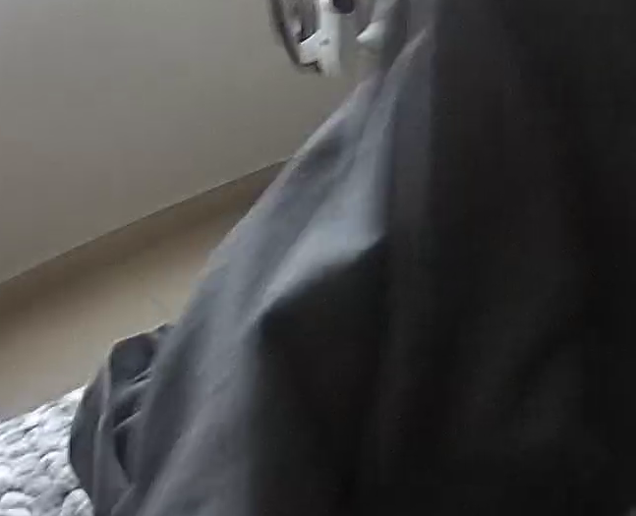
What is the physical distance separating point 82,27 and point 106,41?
0.087 m

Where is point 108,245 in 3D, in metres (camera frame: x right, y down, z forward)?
(-0.628, -0.051, 2.173)

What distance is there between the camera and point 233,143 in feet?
7.542

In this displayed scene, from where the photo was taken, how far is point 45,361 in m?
1.641

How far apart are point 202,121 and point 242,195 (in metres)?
0.267

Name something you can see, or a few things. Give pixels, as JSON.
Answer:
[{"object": "dark charcoal cloth garment", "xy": [468, 298]}]

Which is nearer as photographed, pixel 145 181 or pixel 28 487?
pixel 28 487

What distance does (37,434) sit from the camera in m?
0.391

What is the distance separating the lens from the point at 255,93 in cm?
229.7

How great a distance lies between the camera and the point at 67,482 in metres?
0.331

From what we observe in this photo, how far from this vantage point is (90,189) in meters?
2.133

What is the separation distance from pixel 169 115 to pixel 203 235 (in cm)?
39.2

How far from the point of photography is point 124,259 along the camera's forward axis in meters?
2.184

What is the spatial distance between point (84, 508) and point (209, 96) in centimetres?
204.3

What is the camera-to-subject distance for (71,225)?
2.126 m

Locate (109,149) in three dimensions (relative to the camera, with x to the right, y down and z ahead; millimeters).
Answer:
(-609, -341, 2138)
